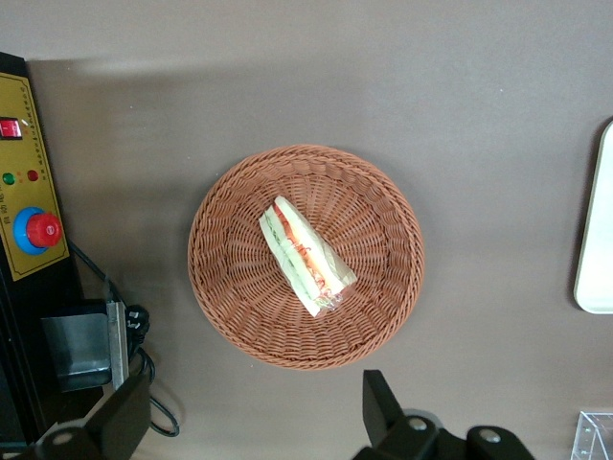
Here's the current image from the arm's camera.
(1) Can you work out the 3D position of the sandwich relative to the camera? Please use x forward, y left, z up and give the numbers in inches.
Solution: [16.4, 0.2, -0.9]
